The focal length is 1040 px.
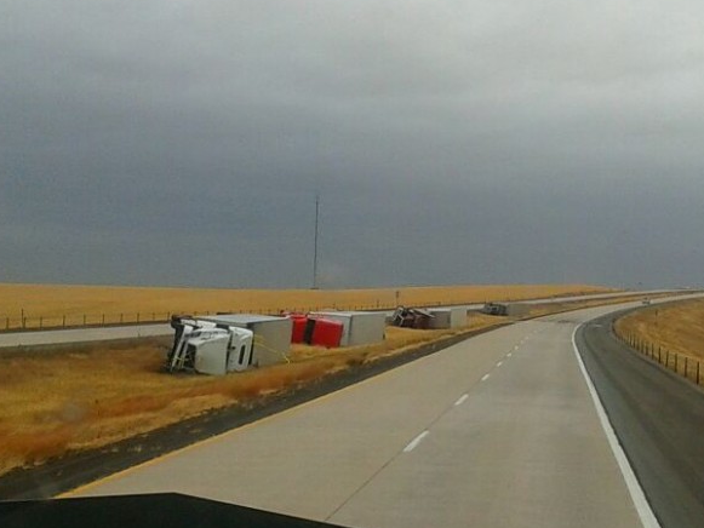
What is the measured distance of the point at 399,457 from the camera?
1434 centimetres

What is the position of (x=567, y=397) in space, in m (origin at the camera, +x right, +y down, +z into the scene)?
(5.45, 3.39, 26.25)

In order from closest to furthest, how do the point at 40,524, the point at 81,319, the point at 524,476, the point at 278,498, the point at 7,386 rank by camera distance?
the point at 40,524, the point at 278,498, the point at 524,476, the point at 7,386, the point at 81,319

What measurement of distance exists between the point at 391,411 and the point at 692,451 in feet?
23.0

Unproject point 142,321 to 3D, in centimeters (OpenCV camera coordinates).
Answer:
(-1537, 422, 7639)

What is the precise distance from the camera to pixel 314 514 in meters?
9.73

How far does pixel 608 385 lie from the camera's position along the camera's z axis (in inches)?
1230

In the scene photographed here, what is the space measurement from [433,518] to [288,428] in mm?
8513

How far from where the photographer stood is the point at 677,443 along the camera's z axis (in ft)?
55.9

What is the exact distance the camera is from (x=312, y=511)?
9.87 metres

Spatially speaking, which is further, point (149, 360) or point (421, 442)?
point (149, 360)

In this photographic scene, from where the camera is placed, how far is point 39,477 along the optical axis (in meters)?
12.4

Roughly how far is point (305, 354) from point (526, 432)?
33406 mm

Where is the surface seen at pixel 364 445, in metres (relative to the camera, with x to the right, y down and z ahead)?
(0.18, 2.73, 15.68)

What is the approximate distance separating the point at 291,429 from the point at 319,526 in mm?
8814

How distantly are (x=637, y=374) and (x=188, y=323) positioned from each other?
17.7m

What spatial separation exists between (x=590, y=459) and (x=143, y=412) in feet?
33.5

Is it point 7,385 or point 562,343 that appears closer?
point 7,385

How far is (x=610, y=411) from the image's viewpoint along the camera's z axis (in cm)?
2289

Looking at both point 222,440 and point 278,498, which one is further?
point 222,440

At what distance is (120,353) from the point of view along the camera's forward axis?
4230 centimetres

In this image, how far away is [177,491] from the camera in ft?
35.9

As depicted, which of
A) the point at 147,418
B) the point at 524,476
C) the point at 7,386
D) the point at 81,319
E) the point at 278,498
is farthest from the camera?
the point at 81,319
